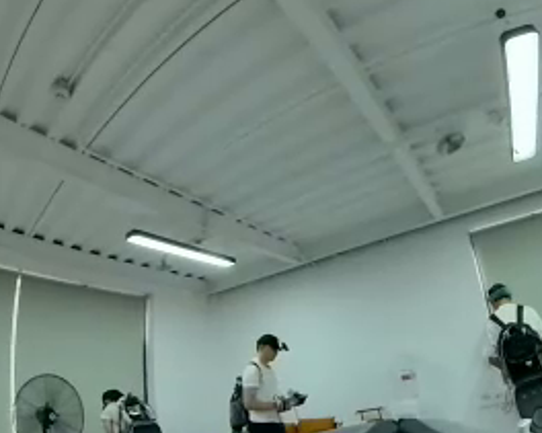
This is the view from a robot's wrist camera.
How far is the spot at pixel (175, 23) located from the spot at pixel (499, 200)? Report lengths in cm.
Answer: About 309 centimeters, straight-line.
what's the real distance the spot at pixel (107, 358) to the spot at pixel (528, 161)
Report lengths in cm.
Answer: ~532 centimeters
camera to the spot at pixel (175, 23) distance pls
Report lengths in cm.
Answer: I'd say 157 centimeters.
